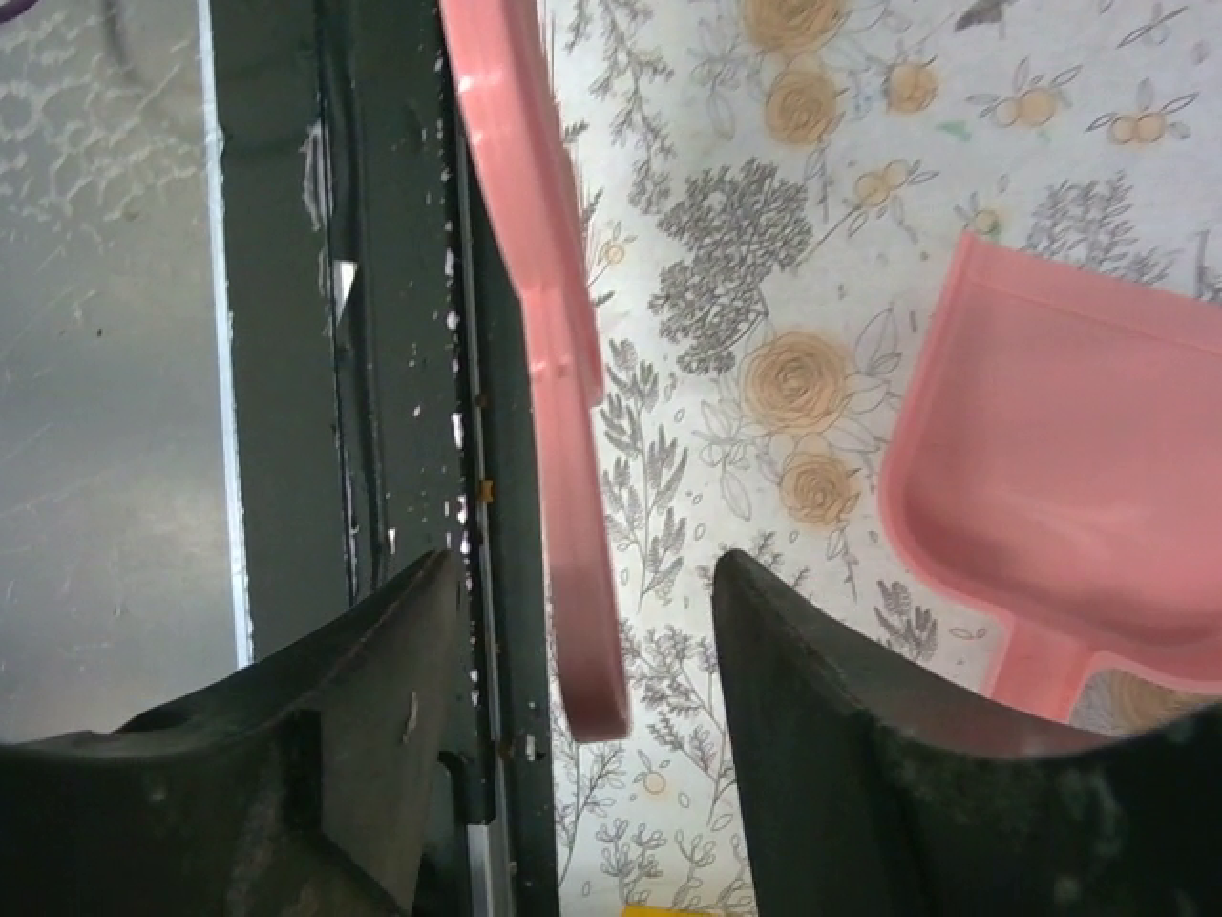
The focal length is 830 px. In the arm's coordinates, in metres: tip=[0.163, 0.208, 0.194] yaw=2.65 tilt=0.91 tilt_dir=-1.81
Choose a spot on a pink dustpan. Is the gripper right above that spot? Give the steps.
Pink dustpan: at (1125, 497)
Where the gripper would land: (735, 512)
Offset right in the picture ≈ 0.136 m
Offset up in the picture ≈ 0.006 m
Picture right, in the arm's axes = (cos(yaw), sin(yaw)) = (cos(2.65), sin(2.65)) = (-0.882, 0.472)
Picture up, in the arm's axes = (-sin(yaw), cos(yaw)) = (-0.472, -0.882)
Move = offset right * picture right + offset up * picture up = 0.136 * (-0.882, 0.472) + 0.006 * (-0.472, -0.882) = (-0.123, 0.059) m
Goal = tip + move = (0.163, 0.208) + (-0.123, 0.059) = (0.040, 0.267) m
Distance to move = sqrt((-0.123)^2 + 0.059^2) = 0.136 m
Lined up (within 0.02 m)? 0.136 >= 0.02, so no
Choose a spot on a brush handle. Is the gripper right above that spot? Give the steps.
Brush handle: at (543, 249)
Where the gripper would land: (735, 512)
Offset right in the picture ≈ -0.001 m
Offset up in the picture ≈ 0.054 m
Picture right, in the arm's axes = (cos(yaw), sin(yaw)) = (cos(2.65), sin(2.65)) = (-0.882, 0.472)
Picture up, in the arm's axes = (-sin(yaw), cos(yaw)) = (-0.472, -0.882)
Move = offset right * picture right + offset up * picture up = -0.001 * (-0.882, 0.472) + 0.054 * (-0.472, -0.882) = (-0.025, -0.048) m
Goal = tip + move = (0.163, 0.208) + (-0.025, -0.048) = (0.138, 0.160) m
Distance to move = sqrt((-0.025)^2 + (-0.048)^2) = 0.054 m
Lined up (within 0.02 m)? 0.054 >= 0.02, so no
